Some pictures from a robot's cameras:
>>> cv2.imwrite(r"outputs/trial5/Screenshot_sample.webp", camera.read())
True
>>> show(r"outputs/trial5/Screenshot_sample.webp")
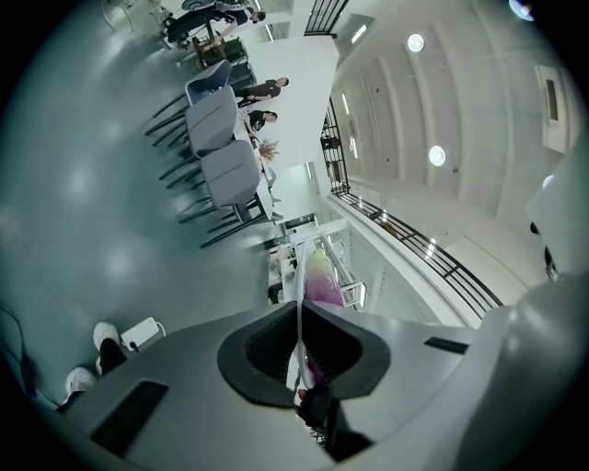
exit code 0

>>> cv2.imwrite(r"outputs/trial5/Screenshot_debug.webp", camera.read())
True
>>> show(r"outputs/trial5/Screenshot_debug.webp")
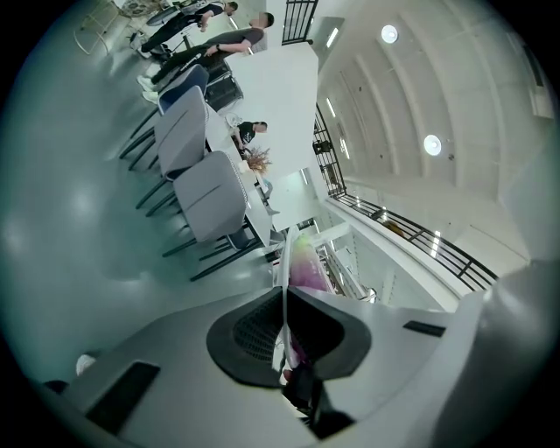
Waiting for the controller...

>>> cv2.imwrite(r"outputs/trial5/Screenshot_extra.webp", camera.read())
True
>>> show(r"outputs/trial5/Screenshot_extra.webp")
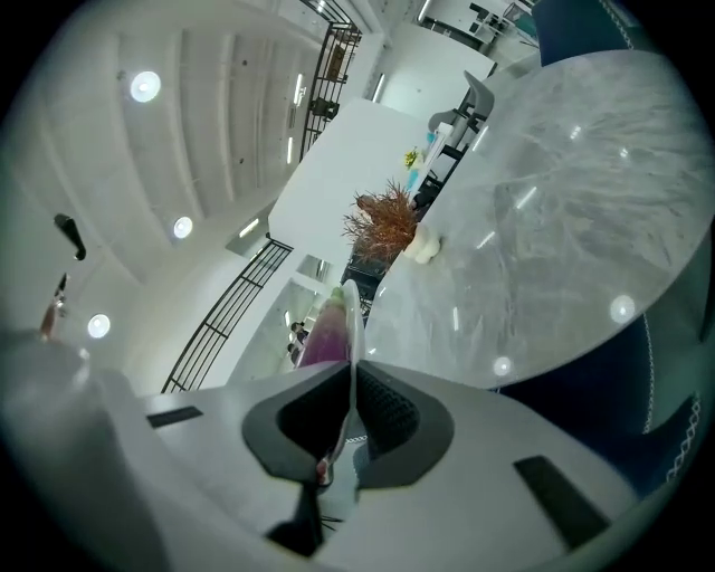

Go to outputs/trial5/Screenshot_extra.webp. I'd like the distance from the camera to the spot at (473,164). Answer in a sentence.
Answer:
The picture puts the spot at (473,164) at a depth of 0.39 m.
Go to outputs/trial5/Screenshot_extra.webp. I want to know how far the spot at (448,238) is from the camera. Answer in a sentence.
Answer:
Looking through the camera, the spot at (448,238) is about 0.41 m away.
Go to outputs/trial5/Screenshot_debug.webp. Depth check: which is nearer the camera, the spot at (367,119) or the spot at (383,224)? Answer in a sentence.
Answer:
Looking at the spot at (367,119) and the spot at (383,224), the camera sits closer to the spot at (383,224).
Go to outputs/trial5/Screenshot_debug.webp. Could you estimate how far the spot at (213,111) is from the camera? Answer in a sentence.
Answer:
The camera sees the spot at (213,111) at a depth of 0.87 m.
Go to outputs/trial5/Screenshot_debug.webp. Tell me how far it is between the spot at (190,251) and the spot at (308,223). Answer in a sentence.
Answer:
The spot at (190,251) and the spot at (308,223) are 6.87 m apart.
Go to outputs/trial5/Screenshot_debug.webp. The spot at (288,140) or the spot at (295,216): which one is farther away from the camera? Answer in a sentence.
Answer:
For the spot at (288,140) versus the spot at (295,216), the deeper object is the spot at (295,216).
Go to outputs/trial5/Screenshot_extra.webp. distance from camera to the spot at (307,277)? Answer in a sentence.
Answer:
Along the camera's viewing axis, the spot at (307,277) is 4.81 m out.
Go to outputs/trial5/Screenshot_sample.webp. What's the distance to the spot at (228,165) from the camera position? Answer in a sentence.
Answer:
Relative to the camera, the spot at (228,165) sits at a depth of 0.83 m.
